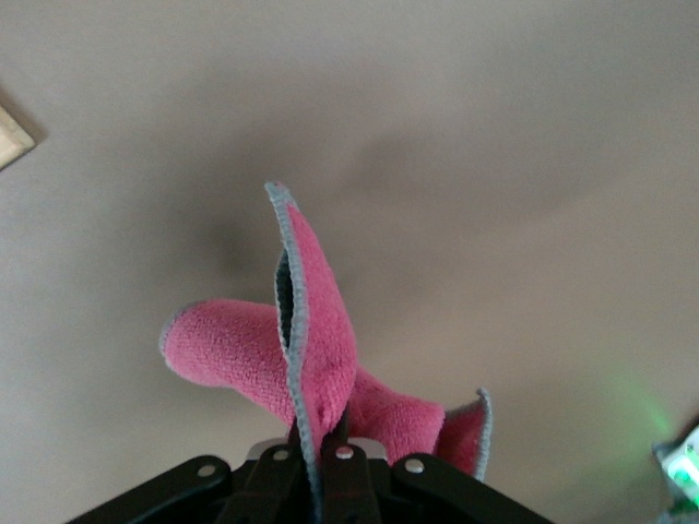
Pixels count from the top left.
> Distance of the cloth at [312, 348] from the lens (mm)? Tell me briefly.
132 millimeters from the camera.
